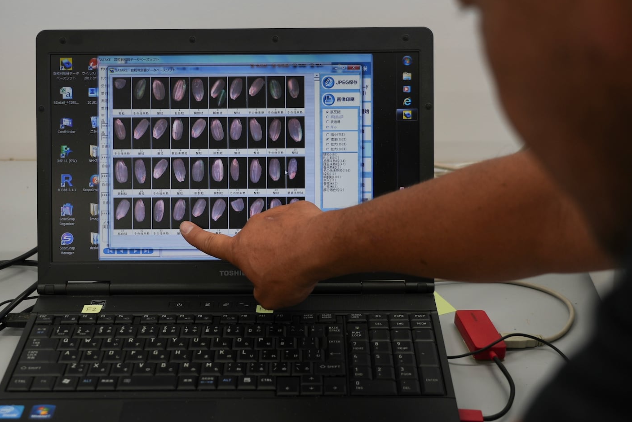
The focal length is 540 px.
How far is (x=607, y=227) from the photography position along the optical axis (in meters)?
0.29

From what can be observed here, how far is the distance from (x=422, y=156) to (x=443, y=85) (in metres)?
0.51

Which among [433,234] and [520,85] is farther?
[433,234]

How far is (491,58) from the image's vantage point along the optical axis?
0.30m

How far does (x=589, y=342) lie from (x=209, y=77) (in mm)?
594

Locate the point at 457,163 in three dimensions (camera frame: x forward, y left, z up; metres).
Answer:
(1.21, -0.31, 0.11)

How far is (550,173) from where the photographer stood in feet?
1.03

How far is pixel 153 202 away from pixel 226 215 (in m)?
0.10

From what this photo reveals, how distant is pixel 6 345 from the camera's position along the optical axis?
0.69 meters

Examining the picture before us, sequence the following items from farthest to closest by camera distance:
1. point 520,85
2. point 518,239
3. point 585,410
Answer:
point 518,239
point 520,85
point 585,410

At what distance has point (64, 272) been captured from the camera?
27.8 inches

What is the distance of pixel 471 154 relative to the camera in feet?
4.01

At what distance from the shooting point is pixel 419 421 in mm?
543

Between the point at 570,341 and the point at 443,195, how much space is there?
0.30 meters

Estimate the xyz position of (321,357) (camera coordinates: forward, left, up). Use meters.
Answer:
(0.61, -0.01, -0.16)

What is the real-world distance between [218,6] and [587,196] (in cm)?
96

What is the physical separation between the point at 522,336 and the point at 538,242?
0.20 metres

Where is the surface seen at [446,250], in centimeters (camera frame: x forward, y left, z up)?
(56, -13, -4)

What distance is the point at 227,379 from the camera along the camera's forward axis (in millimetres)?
579

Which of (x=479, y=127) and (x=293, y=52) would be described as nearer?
(x=293, y=52)

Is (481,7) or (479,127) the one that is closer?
(481,7)

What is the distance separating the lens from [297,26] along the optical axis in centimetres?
111

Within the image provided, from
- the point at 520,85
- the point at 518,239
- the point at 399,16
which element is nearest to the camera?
the point at 520,85
